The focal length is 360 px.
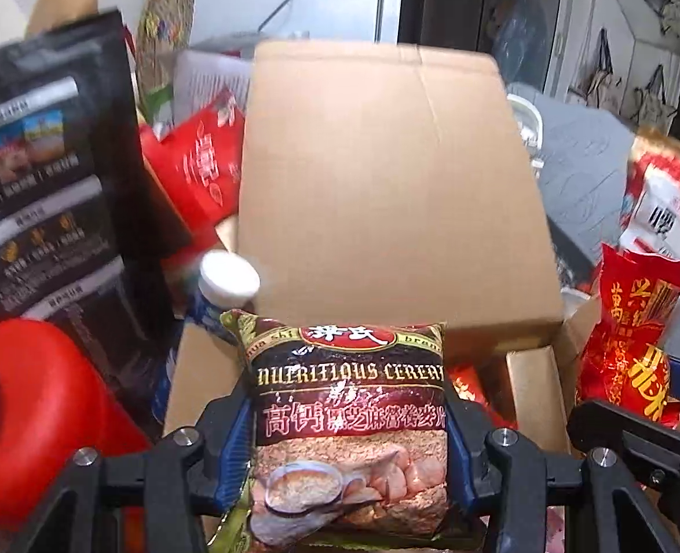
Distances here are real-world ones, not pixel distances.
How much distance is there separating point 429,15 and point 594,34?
2021 mm

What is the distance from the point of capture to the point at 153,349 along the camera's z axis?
21.3 centimetres

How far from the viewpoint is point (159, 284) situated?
203 mm

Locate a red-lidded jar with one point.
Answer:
(48, 405)

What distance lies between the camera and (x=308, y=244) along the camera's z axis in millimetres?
214

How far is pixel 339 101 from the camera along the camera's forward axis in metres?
0.24

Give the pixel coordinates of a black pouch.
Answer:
(36, 208)

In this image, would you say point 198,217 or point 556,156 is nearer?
point 198,217

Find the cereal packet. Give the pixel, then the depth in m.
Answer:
[349,428], 0.075 m

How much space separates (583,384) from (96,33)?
261 millimetres

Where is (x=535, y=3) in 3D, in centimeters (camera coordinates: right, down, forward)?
(107.3, -149.6, 129.7)

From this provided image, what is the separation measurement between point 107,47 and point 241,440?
0.19 m

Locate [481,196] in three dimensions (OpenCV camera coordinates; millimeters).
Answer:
(102, -58, 239)

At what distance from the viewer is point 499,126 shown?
0.26 meters

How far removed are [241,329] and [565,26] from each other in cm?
199.8

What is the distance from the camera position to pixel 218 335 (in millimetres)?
184

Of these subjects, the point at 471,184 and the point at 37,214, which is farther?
the point at 471,184

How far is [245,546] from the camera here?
6.3 centimetres

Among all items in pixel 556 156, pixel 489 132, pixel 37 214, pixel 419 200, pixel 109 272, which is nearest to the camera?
pixel 37 214

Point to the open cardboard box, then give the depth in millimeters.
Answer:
[390, 208], 227 millimeters

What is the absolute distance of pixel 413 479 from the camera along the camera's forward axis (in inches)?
2.79
